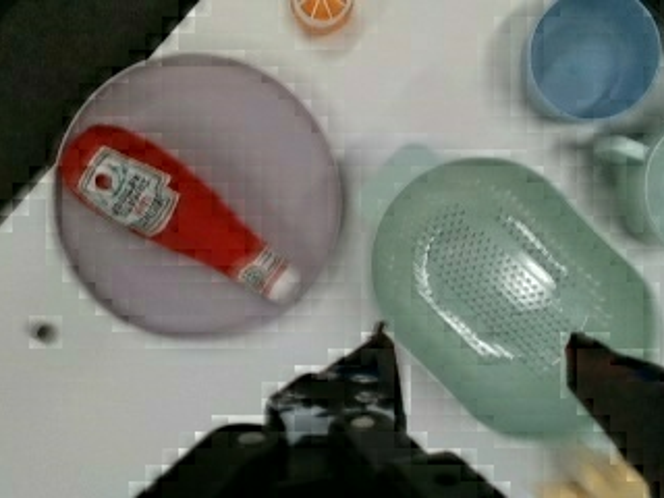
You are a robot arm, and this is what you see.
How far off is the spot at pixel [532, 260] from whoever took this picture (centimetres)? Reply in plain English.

The photo places the spot at pixel [532, 260] at a depth of 55 cm.

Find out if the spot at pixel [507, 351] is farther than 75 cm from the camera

no

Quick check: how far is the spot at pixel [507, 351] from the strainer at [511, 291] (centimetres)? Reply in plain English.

The strainer at [511, 291] lies at a distance from the spot at pixel [507, 351] of about 5 cm.

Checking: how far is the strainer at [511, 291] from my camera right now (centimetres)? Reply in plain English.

The estimated depth of the strainer at [511, 291] from the camera is 55 cm.

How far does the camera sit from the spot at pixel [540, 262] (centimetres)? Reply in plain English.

The spot at pixel [540, 262] lies at roughly 55 cm from the camera.

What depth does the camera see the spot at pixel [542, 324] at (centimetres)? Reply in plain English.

From the lens, the spot at pixel [542, 324] is about 55 cm away.

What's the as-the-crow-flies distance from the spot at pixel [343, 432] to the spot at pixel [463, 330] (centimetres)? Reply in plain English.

The spot at pixel [463, 330] lies at a distance from the spot at pixel [343, 432] of about 46 cm.

